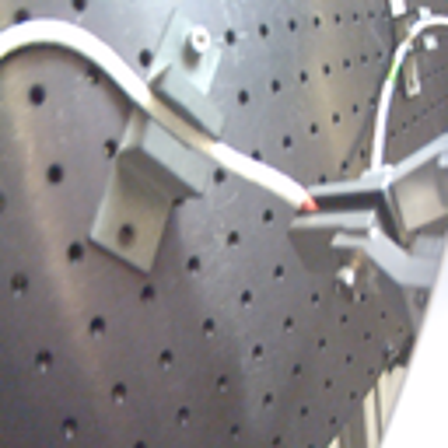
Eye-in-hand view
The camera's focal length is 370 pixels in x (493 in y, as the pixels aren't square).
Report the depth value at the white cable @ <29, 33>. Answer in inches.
4.7 inches
